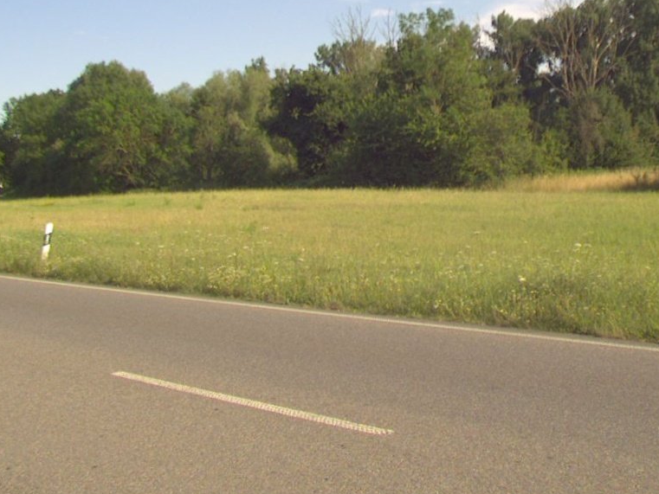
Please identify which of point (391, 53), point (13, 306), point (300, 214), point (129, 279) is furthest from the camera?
point (391, 53)

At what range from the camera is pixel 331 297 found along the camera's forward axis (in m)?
11.7

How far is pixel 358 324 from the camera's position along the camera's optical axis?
9940 millimetres

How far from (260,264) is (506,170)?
43.6 meters

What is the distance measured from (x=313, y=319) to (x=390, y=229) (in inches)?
433

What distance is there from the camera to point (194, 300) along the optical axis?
513 inches

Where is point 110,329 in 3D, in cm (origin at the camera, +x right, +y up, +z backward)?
(-250, -91, -1018)

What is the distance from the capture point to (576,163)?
3044 inches

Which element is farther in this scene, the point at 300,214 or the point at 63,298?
the point at 300,214

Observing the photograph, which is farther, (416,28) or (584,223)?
(416,28)

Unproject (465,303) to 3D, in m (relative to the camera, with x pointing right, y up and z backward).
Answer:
(1.63, -0.64, -10.24)

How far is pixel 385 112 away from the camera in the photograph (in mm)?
65212

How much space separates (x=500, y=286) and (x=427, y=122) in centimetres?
5097

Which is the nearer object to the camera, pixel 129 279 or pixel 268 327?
pixel 268 327

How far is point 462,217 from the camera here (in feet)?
77.8

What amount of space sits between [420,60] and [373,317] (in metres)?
51.7

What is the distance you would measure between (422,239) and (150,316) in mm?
8942

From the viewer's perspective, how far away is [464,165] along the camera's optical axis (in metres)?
61.1

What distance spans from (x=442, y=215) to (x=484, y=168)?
33.8m

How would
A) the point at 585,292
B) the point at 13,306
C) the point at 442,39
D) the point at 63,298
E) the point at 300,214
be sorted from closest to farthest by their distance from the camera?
1. the point at 585,292
2. the point at 13,306
3. the point at 63,298
4. the point at 300,214
5. the point at 442,39

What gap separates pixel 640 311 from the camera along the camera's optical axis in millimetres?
9445

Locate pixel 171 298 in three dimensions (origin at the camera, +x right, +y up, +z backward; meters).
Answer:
(-2.37, -0.75, -13.28)

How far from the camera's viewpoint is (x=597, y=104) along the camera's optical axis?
77.5 metres
